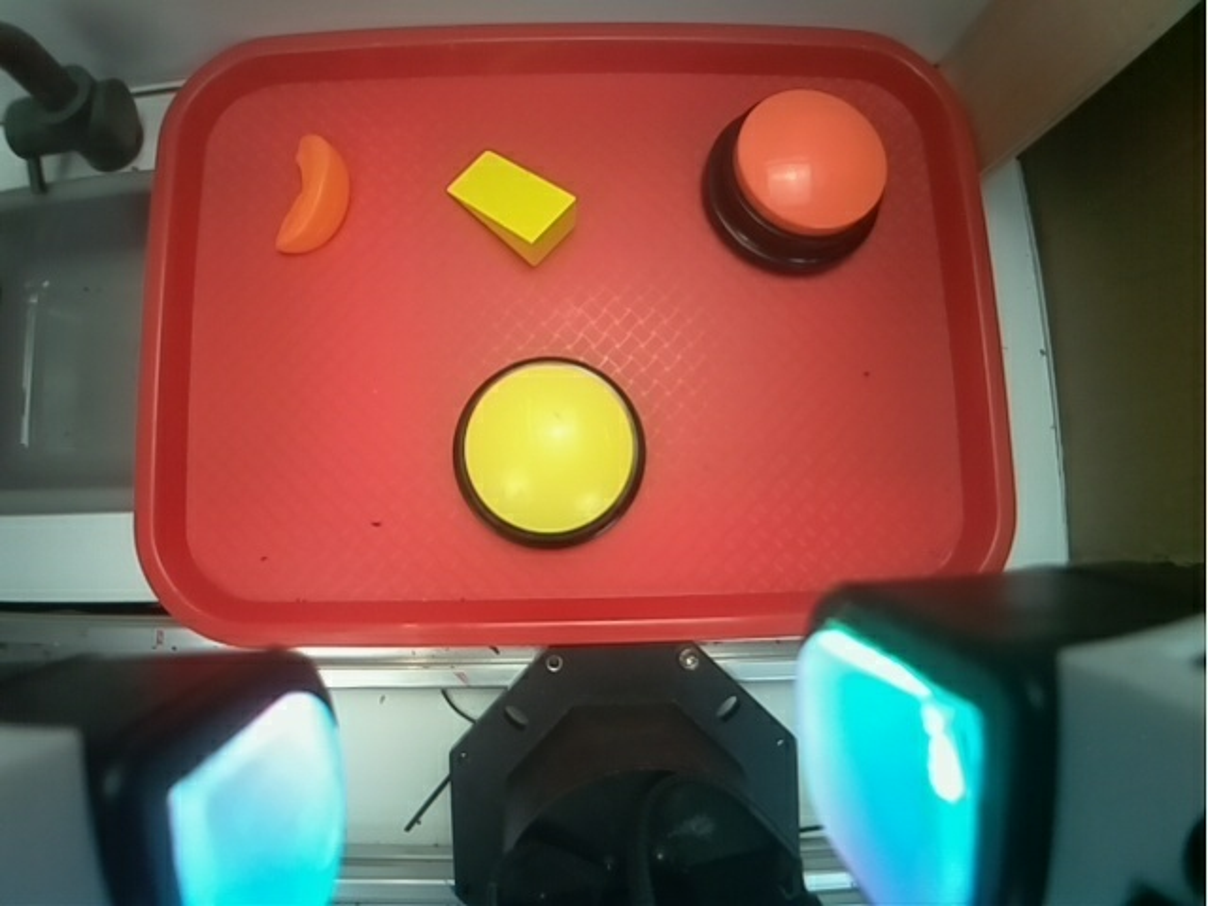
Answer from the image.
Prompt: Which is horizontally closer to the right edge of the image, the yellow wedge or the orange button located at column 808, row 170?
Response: the orange button

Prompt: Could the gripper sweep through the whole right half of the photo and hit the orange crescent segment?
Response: no

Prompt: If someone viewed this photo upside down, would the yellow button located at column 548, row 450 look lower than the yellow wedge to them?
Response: no

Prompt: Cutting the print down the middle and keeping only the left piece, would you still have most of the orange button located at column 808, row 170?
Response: no

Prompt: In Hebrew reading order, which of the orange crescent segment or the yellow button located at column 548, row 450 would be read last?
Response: the orange crescent segment

